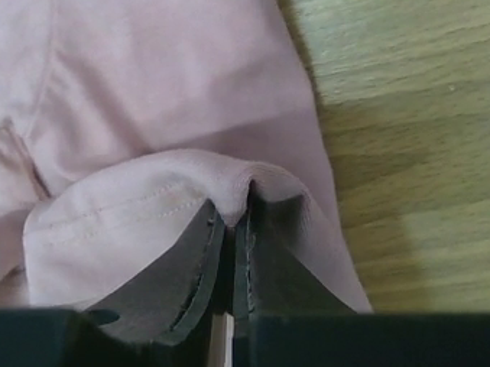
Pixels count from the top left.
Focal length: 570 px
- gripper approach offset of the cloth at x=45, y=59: 2.4 in.
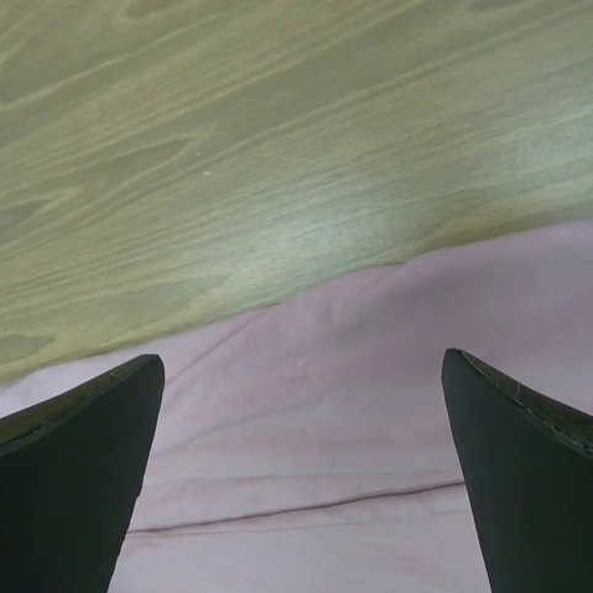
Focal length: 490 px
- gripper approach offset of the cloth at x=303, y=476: 0.6 in.
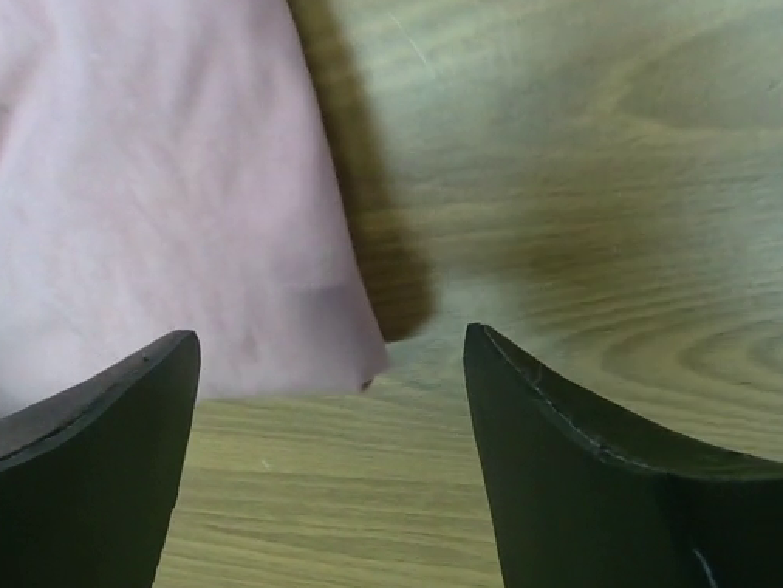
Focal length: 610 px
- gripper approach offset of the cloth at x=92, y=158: 3.2 in.
